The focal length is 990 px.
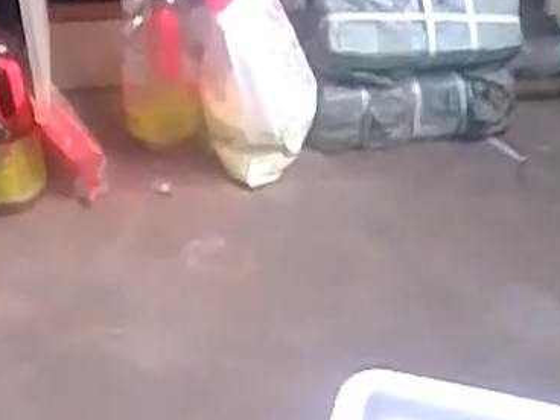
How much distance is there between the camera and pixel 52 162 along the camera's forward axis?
127.9 centimetres

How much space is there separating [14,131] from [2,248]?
0.14 m

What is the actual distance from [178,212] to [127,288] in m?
0.17

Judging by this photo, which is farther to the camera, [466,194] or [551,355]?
[466,194]

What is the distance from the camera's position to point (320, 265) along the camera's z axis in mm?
1174

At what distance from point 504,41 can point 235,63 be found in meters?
0.42

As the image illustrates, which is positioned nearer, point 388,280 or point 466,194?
point 388,280

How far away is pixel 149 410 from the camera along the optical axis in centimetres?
105.8

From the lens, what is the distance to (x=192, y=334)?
107.7 centimetres

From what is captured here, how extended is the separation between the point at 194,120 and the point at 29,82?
21.7 cm

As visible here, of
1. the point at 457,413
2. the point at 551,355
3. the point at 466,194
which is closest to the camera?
the point at 457,413

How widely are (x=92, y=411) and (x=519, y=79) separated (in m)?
0.89

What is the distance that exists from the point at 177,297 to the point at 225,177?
25.2 centimetres

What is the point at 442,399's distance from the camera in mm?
643

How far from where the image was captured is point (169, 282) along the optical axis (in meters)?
1.14

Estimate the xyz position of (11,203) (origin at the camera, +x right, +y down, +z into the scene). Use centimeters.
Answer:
(-32.8, -0.8, 120.5)

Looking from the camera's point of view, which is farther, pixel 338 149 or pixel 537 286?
pixel 338 149

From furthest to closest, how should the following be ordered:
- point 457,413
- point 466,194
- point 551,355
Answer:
point 466,194
point 551,355
point 457,413

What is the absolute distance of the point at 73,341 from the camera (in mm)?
1114

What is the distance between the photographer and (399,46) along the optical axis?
4.469ft

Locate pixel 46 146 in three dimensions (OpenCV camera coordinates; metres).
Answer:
(-0.299, -0.081, 1.265)

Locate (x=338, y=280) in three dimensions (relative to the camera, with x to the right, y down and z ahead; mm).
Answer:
(67, 82, 1135)

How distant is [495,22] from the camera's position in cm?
135.9
